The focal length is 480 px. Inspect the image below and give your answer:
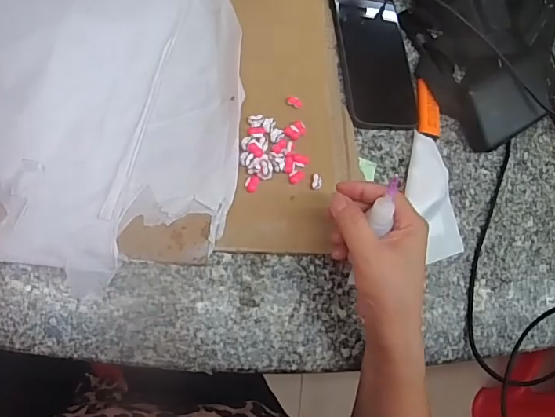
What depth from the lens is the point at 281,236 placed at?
41.9 centimetres

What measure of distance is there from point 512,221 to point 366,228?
0.245 meters

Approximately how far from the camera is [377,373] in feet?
1.213

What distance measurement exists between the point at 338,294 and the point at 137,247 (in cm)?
18.0

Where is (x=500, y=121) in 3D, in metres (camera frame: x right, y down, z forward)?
(0.249, -0.086, 0.481)

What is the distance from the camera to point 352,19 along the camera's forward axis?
1677 mm

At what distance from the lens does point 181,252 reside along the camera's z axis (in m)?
0.386

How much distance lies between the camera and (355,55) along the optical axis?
1.740m

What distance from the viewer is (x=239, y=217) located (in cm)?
40.8

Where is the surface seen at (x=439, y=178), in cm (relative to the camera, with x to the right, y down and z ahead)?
(16.2, -2.6, 46.1)

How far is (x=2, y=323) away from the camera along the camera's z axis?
34.7 centimetres

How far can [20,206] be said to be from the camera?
35.7 cm

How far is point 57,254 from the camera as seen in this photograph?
1.204 ft

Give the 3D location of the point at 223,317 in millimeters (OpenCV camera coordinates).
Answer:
(-43, 92, 396)
